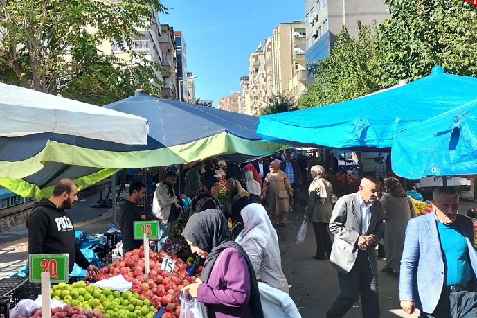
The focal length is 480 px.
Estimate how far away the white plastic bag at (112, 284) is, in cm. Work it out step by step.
Edge pixels: (93, 283), (132, 286)
Real span ≈ 35.1 cm
Span in the image = sqrt((132 - 93)^2 + (286 - 283)^2) = 39 px
Depth = focal length * real span / span in the image = 480 * 35.1 / 39 = 432.0 cm
